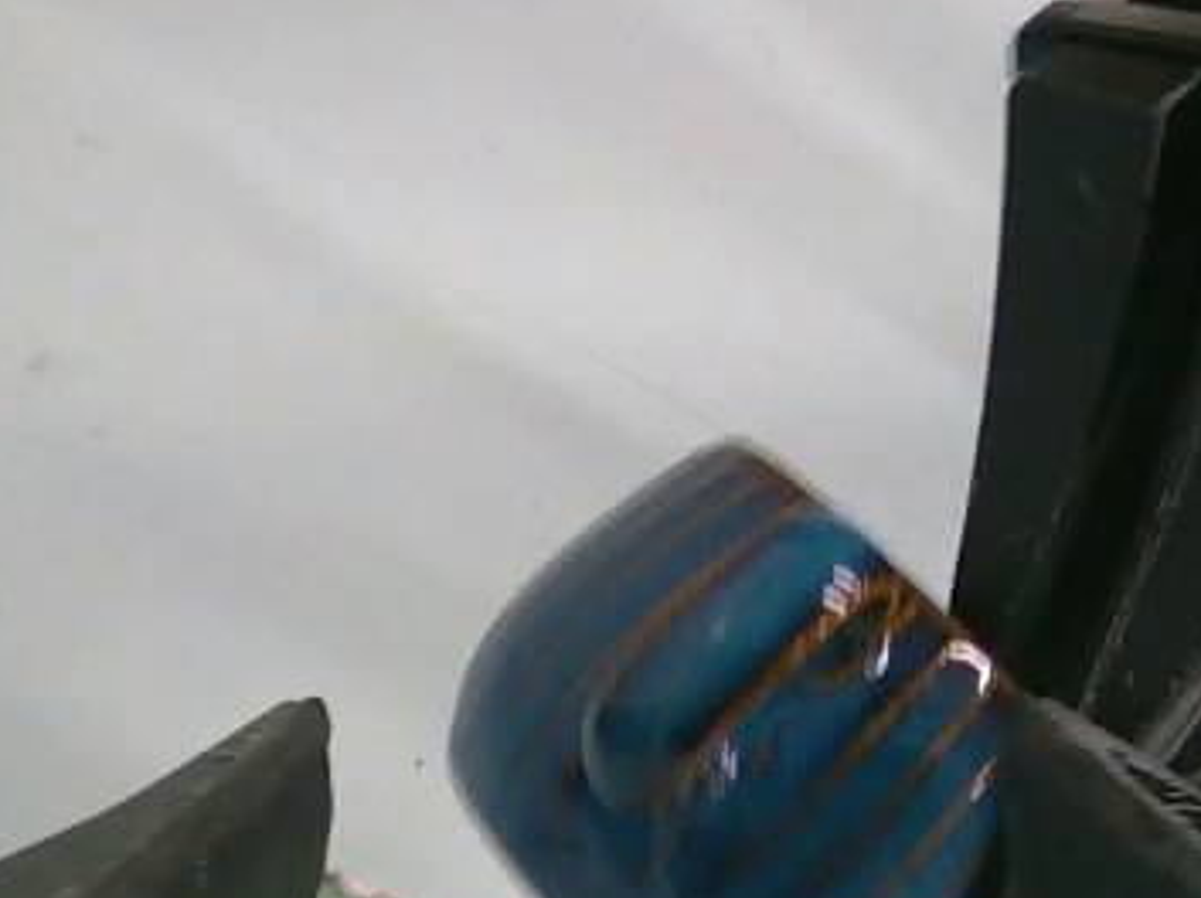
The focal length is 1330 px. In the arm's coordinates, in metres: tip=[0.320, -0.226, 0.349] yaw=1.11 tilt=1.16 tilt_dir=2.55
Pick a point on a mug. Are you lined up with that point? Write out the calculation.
Mug: at (739, 801)
Spot straight below the gripper: (665, 729)
Error right in the image ≈ 0.008 m
Error up in the image ≈ -0.007 m
Image right, in the arm's axes = (cos(yaw), sin(yaw)) = (cos(1.11), sin(1.11)) = (0.445, 0.896)
Image up, in the arm's axes = (-sin(yaw), cos(yaw)) = (-0.896, 0.445)
Move = error right * image right + error up * image up = 0.008 * (0.445, 0.896) + (-0.007) * (-0.896, 0.445) = (0.010, 0.004) m
Goal = tip + move = (0.320, -0.226) + (0.010, 0.004) = (0.330, -0.222) m
Length of the move = sqrt(0.010^2 + 0.004^2) = 0.011 m
Lined up (within 0.02 m)? 0.011 < 0.02, so yes
